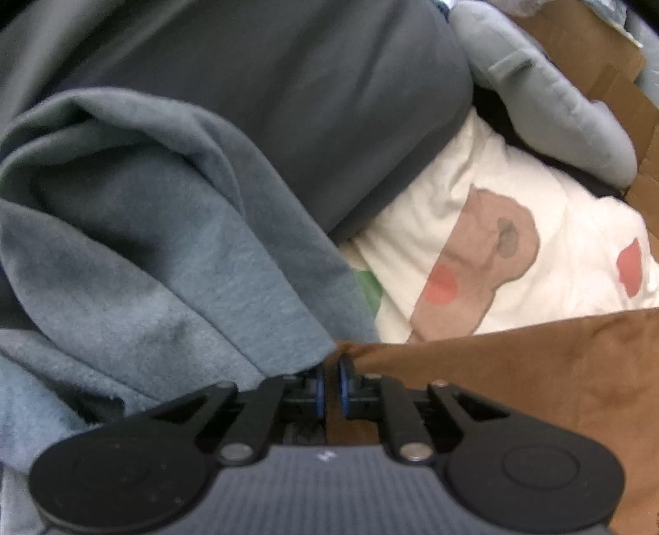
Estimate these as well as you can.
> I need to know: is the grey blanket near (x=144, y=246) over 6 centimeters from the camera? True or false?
True
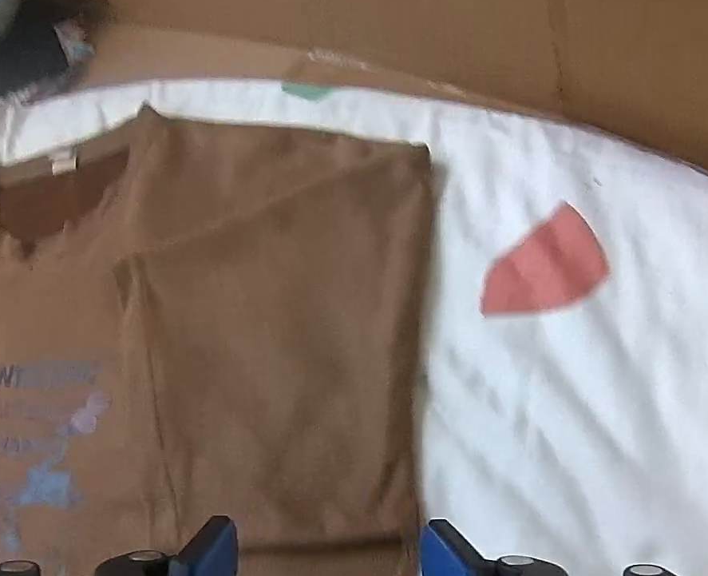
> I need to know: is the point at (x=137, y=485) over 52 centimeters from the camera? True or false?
False
